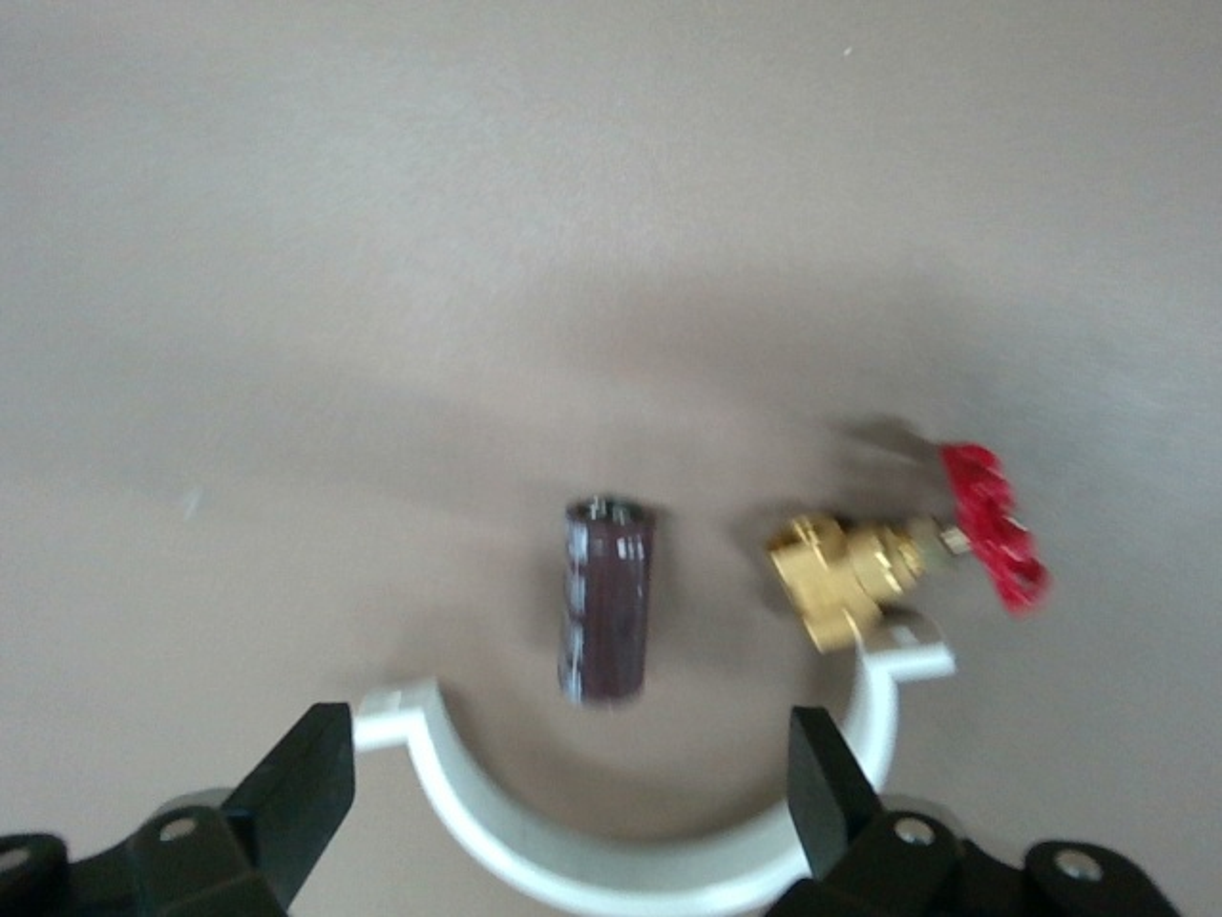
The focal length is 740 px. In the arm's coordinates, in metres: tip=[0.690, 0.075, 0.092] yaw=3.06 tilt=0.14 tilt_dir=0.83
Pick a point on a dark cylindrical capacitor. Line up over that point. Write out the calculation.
Dark cylindrical capacitor: pixel (606, 598)
Going straight down, the gripper lands at: (602, 622)
Gap right in the picture: about 0.000 m
Gap up in the picture: about 0.008 m
Picture right, in the arm's axes = (cos(yaw), sin(yaw)) = (cos(3.06), sin(3.06)) = (-0.997, 0.082)
Picture up, in the arm's axes = (-sin(yaw), cos(yaw)) = (-0.082, -0.997)
Move = gap right * picture right + gap up * picture up = 0.000 * (-0.997, 0.082) + 0.008 * (-0.082, -0.997) = (-0.001, -0.008) m
New position = tip + move = (0.690, 0.075) + (-0.001, -0.008) = (0.689, 0.067) m
Distance to move = sqrt((-0.001)^2 + (-0.008)^2) = 0.008 m
Lined up to begin with (within 0.02 m)? 0.008 < 0.02, so yes
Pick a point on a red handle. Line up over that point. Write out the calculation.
Red handle: pixel (991, 524)
Going straight down, the gripper lands at: (602, 622)
Gap right in the picture: about 0.107 m
Gap up in the picture: about 0.037 m
Picture right, in the arm's axes = (cos(yaw), sin(yaw)) = (cos(3.06), sin(3.06)) = (-0.997, 0.082)
Picture up, in the arm's axes = (-sin(yaw), cos(yaw)) = (-0.082, -0.997)
Move = gap right * picture right + gap up * picture up = 0.107 * (-0.997, 0.082) + 0.037 * (-0.082, -0.997) = (-0.110, -0.028) m
New position = tip + move = (0.690, 0.075) + (-0.110, -0.028) = (0.580, 0.047) m
Distance to move = sqrt((-0.110)^2 + (-0.028)^2) = 0.114 m
Lined up to begin with (within 0.02 m)? 0.114 >= 0.02, so no
